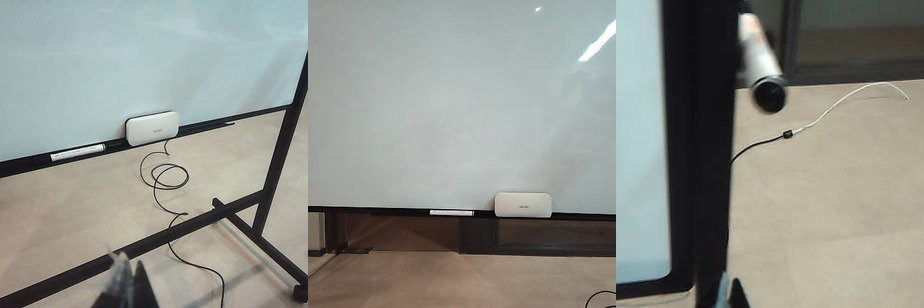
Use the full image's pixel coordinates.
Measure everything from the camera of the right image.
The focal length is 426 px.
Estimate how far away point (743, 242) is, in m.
1.229
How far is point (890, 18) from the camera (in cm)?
197.3
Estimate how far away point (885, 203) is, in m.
1.427
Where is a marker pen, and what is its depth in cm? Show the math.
Position in the image: (759, 67)
Opposite edges: (742, 61), (771, 49)
Size in pixels = sqrt((771 - 742)**2 + (61 - 49)**2) = 31 px
Physical size ~ 1.5 cm
Distance = focal length * physical size / size in pixels = 426 * 1.5 / 31 = 20.6 cm
